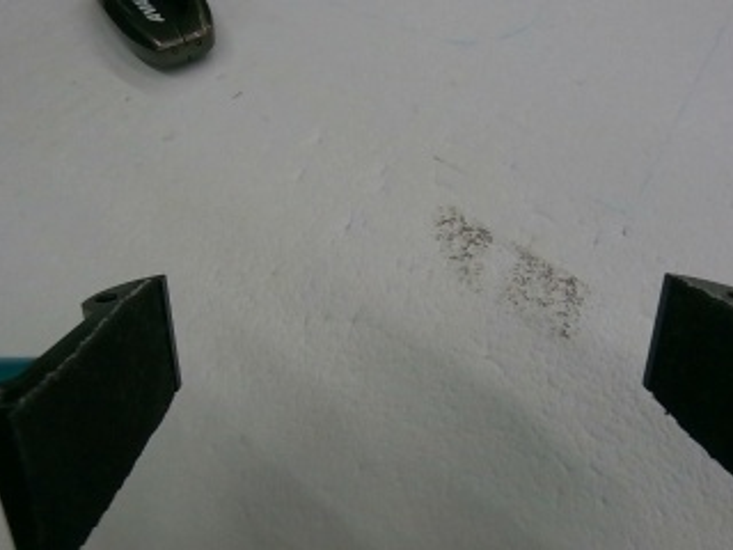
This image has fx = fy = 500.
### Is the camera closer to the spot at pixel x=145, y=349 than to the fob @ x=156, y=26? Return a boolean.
true

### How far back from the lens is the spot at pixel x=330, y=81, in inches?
The depth is 7.8 in.

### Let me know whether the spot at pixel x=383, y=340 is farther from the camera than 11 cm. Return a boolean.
true

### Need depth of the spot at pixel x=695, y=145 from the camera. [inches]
Around 7.0 in.

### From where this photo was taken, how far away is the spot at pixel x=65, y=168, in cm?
I'd estimate 17.4 cm.

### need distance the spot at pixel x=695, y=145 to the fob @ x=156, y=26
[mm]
I get 208 mm.

